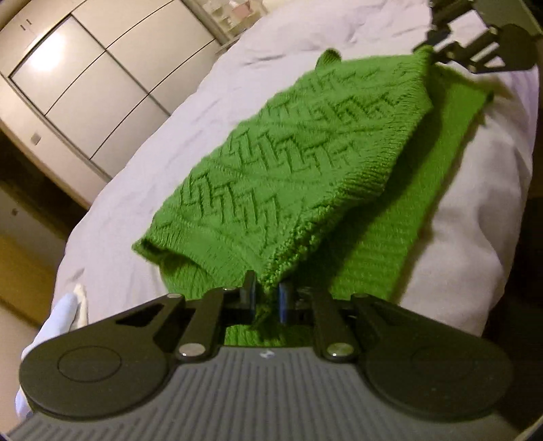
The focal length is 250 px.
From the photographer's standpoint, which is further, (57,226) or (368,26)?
(57,226)

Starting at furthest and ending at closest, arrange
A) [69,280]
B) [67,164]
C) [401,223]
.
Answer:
[67,164], [69,280], [401,223]

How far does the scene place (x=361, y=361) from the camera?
0.056 metres

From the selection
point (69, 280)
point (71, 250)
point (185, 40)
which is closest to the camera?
point (69, 280)

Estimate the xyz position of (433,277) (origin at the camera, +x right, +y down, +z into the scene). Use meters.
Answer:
(0.108, 0.039, 0.136)

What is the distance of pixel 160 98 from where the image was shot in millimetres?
1911

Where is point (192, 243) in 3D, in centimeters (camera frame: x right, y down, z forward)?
(-7.2, 2.5, 23.5)

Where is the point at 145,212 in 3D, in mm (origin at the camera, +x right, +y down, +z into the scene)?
(-269, -10, 516)

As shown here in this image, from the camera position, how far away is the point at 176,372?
0.051 meters

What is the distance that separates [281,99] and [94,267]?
577mm

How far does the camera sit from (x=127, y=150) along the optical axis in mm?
1877

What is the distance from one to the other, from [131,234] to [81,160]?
1.735 metres

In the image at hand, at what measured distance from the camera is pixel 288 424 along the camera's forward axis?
37 mm

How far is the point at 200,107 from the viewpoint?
0.865 m

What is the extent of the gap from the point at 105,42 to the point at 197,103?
1.592m

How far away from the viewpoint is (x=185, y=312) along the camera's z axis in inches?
3.49

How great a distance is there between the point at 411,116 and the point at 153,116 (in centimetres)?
222.1

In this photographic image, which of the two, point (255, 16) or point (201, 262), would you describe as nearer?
point (201, 262)

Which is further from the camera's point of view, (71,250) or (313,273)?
(71,250)

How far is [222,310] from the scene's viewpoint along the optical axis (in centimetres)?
9.0

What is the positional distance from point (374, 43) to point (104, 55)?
2.200 meters

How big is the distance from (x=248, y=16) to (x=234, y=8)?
0.152 m

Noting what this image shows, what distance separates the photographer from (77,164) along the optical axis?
1.600 metres
